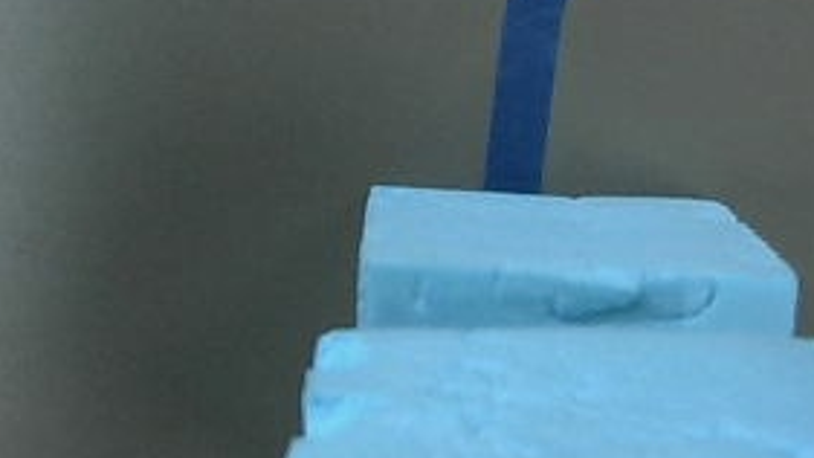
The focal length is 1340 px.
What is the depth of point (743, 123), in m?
0.232
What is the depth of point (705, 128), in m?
0.232
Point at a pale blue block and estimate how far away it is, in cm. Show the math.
Location: (444, 256)
Edge pixels: (361, 256), (787, 265)
Size in pixels = √((787 − 361)² + (265 − 256)²) = 426 px
Real size ≈ 5.8 cm
Distance from the camera = focal length × real size ÷ size in pixels = 1340 × 5.8 ÷ 426 = 18.2 cm
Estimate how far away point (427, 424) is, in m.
0.136
